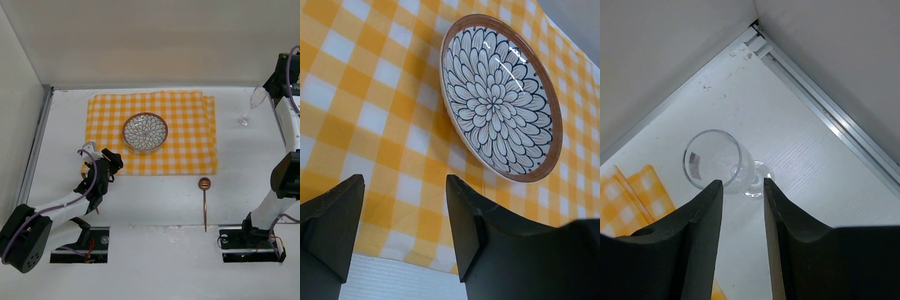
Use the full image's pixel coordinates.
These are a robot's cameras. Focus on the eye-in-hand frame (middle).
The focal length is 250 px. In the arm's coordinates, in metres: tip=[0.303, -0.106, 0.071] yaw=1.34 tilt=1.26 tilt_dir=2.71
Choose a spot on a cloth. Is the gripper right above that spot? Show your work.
Cloth: pixel (310, 94)
Spot straight below the gripper: (372, 193)
Offset right in the image ≈ -0.056 m
Offset up in the image ≈ 0.074 m
Image right, in the arm's axes = (cos(yaw), sin(yaw)) = (cos(1.34), sin(1.34)) = (0.229, 0.973)
Image up, in the arm's axes = (-sin(yaw), cos(yaw)) = (-0.973, 0.229)
Move = offset right × image right + offset up × image up = -0.056 × (0.229, 0.973) + 0.074 × (-0.973, 0.229) = (-0.085, -0.038) m
Goal = tip + move = (0.303, -0.106) + (-0.085, -0.038) = (0.218, -0.144) m
Length of the move = √((-0.085)² + (-0.038)²) = 0.093 m
Lined up (within 0.02 m)? 0.093 ≥ 0.02, so no
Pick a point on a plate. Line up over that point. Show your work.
Plate: pixel (500, 100)
Spot straight below the gripper: (372, 193)
Offset right in the image ≈ 0.166 m
Offset up in the image ≈ 0.132 m
Image right, in the arm's axes = (cos(yaw), sin(yaw)) = (cos(1.34), sin(1.34)) = (0.229, 0.973)
Image up, in the arm's axes = (-sin(yaw), cos(yaw)) = (-0.973, 0.229)
Move = offset right × image right + offset up × image up = 0.166 × (0.229, 0.973) + 0.132 × (-0.973, 0.229) = (-0.090, 0.192) m
Goal = tip + move = (0.303, -0.106) + (-0.090, 0.192) = (0.213, 0.086) m
Length of the move = √((-0.090)² + 0.192²) = 0.212 m
Already lined up (within 0.02 m)? 0.212 ≥ 0.02, so no
